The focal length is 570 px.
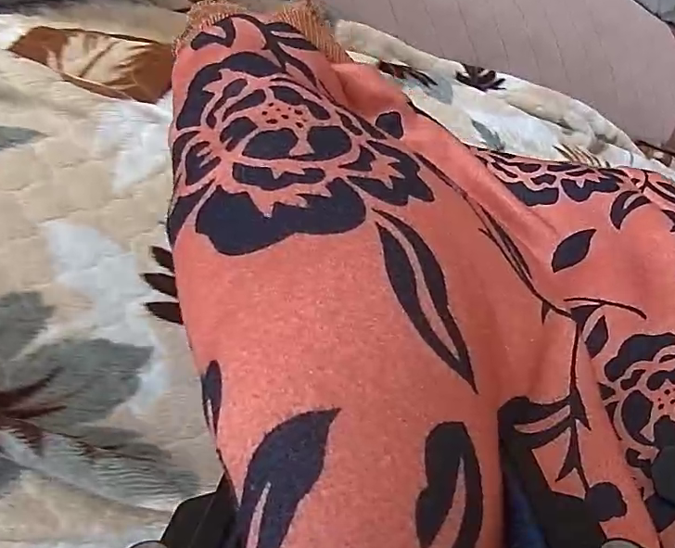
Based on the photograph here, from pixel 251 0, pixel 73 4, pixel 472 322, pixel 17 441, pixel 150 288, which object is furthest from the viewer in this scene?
pixel 251 0

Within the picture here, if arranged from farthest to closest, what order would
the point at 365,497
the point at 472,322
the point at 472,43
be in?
the point at 472,43
the point at 472,322
the point at 365,497

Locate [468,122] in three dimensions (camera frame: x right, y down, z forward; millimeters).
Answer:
(121, -142, 509)

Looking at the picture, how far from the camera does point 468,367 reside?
107 mm

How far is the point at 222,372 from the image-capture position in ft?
0.334

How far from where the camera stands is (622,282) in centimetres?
18.3

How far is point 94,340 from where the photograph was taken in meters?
0.217

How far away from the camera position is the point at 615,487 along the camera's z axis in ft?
0.419

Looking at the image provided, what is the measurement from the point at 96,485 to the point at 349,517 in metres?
0.118

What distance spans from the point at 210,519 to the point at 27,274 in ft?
0.593

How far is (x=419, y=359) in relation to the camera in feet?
0.330

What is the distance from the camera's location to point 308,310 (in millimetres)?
102

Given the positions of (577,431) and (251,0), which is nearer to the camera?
(577,431)

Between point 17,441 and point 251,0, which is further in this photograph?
point 251,0

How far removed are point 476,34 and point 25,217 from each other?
0.496 metres

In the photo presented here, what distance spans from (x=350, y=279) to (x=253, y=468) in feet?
0.127

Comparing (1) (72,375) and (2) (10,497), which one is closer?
(2) (10,497)

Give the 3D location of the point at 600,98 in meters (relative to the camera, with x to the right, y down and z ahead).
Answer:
(0.325, -0.224, 0.636)

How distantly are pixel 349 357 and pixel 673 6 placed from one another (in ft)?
2.912

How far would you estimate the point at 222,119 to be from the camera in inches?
5.57

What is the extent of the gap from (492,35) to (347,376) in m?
0.575

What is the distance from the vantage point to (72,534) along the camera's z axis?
159mm

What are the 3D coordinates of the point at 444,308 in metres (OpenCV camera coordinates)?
(0.021, 0.007, 0.112)
